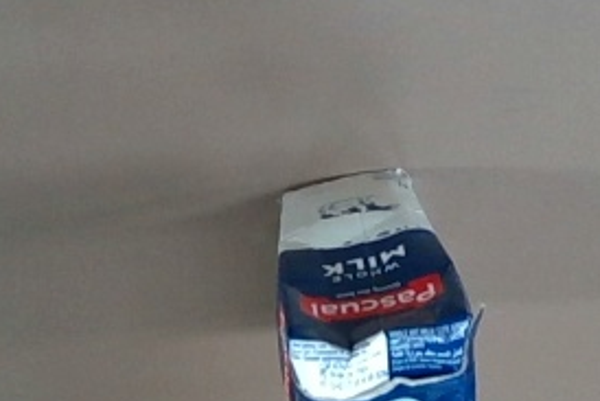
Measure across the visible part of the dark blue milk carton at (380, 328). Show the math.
Actual size: about 6.7 cm
Endpoints: (281, 341), (475, 317)
Apparent size = sqrt((475 - 281)^2 + (341 - 317)^2) = 195 px
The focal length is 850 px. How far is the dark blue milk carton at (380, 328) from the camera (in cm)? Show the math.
Distance = focal length * actual size / apparent size = 850 * 6.7 / 195 = 29.2 cm
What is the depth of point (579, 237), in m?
0.500
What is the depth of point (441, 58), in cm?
45.9
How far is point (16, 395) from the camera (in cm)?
52.3
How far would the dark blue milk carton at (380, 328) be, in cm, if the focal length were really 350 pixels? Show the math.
Distance = focal length * actual size / apparent size = 350 * 6.7 / 195 = 12.0 cm
